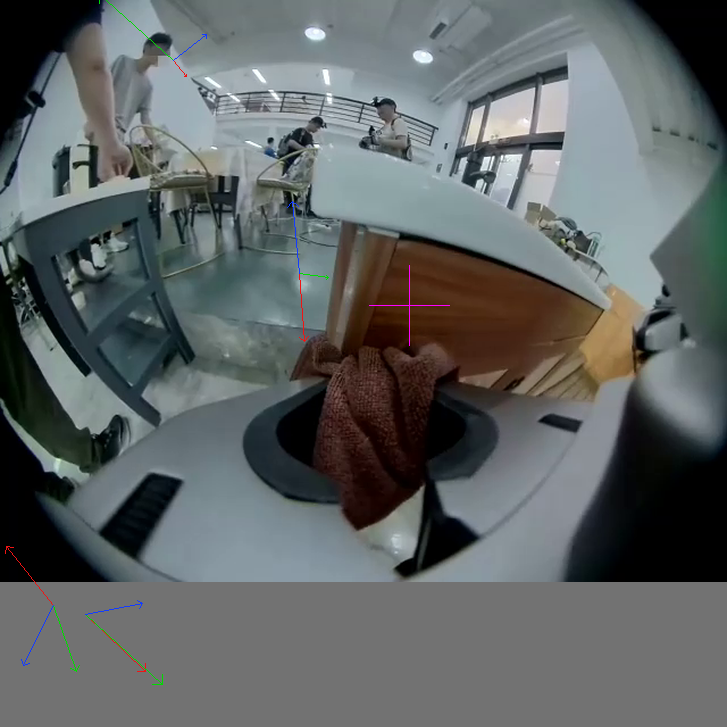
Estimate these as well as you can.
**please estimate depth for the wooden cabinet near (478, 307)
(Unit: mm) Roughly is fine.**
104 millimetres

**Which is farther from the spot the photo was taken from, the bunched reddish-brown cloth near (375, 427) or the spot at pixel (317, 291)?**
The spot at pixel (317, 291)

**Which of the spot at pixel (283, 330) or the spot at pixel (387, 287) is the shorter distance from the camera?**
The spot at pixel (387, 287)

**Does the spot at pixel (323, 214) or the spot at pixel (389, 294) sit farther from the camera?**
The spot at pixel (389, 294)

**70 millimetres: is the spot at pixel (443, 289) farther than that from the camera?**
Yep

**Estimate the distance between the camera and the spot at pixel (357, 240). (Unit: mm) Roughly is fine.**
83 millimetres

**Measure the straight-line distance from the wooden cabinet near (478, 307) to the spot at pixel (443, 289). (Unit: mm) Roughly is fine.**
34 millimetres

